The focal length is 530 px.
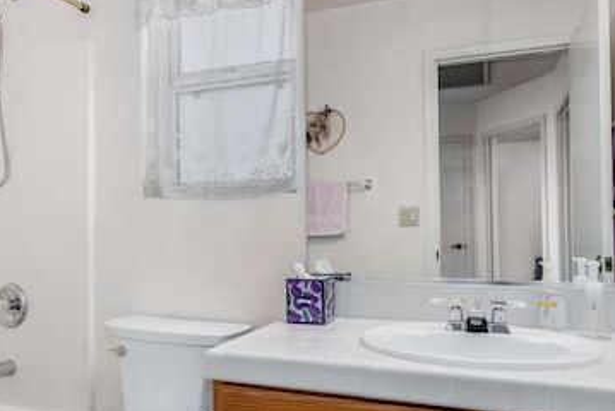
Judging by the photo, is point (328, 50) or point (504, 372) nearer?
point (504, 372)

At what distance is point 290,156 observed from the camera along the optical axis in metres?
1.72

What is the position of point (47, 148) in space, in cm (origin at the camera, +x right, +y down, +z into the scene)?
(-104, -23, 202)

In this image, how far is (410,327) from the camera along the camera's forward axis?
55.2 inches

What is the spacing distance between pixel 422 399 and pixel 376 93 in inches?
38.3

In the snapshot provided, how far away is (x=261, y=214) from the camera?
176cm

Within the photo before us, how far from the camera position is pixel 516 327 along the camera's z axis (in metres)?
1.45

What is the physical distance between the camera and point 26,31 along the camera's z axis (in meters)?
2.11

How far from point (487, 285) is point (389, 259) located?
28 cm

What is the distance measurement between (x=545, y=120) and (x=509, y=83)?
143 millimetres

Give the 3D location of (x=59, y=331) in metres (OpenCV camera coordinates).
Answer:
(-0.98, 0.50, 1.96)

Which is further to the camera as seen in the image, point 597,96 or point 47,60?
point 47,60

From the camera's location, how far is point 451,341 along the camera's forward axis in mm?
1333

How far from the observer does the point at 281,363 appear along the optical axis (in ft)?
3.63

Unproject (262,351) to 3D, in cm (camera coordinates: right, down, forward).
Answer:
(-10, 33, 115)

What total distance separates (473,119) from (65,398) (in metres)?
1.76

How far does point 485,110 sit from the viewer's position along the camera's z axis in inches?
62.0

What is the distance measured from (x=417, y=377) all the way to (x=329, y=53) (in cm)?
109

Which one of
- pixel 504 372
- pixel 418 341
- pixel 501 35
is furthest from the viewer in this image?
pixel 501 35

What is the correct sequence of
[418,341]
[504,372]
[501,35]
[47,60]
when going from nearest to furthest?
[504,372] < [418,341] < [501,35] < [47,60]

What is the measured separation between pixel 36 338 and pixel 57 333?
10 cm

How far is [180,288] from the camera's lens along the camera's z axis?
1837 mm

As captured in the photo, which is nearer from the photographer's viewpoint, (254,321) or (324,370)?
(324,370)
